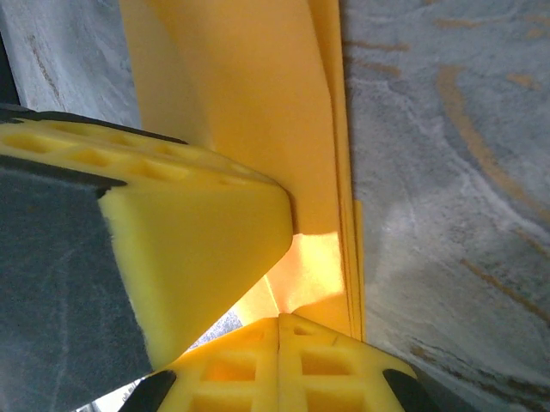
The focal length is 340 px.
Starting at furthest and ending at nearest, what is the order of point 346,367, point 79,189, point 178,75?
point 178,75 > point 346,367 > point 79,189

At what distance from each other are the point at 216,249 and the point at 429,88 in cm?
4.5

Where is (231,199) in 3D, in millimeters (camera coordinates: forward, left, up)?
(64, 9, 1)

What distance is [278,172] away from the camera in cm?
7.8

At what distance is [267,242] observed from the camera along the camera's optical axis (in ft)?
0.239

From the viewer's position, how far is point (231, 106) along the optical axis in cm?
8.3

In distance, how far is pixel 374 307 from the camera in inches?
2.74

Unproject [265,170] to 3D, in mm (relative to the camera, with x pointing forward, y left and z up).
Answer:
(81, 3, 9)

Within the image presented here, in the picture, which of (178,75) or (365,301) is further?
(178,75)

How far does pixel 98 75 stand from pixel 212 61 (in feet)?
0.336

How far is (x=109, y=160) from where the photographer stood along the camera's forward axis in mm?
68

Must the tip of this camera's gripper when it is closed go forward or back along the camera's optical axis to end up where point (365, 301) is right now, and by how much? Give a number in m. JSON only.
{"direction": "back", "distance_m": 0.023}

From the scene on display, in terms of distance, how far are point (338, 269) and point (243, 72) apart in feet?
0.161

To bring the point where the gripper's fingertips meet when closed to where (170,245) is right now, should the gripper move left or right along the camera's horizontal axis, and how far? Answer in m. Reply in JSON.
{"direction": "left", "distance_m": 0.019}

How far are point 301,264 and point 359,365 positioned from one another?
0.025 metres

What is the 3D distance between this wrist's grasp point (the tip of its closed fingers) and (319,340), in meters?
0.020

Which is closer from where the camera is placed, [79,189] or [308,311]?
[79,189]

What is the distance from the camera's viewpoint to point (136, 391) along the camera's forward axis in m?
0.058

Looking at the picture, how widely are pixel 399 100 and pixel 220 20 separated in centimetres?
4.8

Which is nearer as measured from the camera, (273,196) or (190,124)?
(273,196)

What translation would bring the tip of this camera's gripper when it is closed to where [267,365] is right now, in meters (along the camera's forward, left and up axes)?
(-0.028, 0.003, 0.004)

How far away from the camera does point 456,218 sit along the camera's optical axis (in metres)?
0.052

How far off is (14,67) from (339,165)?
400 mm

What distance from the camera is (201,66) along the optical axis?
89 mm

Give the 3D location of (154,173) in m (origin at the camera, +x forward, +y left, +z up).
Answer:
(0.069, 0.025, 0.007)

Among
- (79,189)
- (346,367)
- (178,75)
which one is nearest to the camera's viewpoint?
(79,189)

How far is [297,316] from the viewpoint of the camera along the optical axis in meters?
0.088
